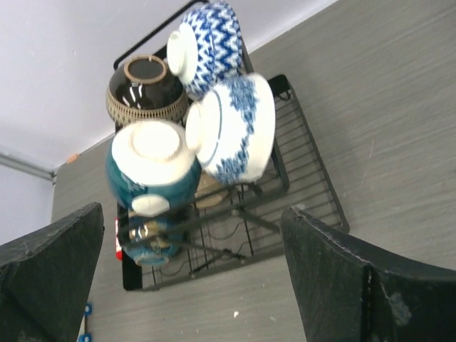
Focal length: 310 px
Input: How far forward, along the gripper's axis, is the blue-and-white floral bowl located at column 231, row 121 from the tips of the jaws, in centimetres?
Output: 12.3
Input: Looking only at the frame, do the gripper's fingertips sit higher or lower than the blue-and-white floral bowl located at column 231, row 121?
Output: lower
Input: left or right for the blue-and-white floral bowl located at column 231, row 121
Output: right
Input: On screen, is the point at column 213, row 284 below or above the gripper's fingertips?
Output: below
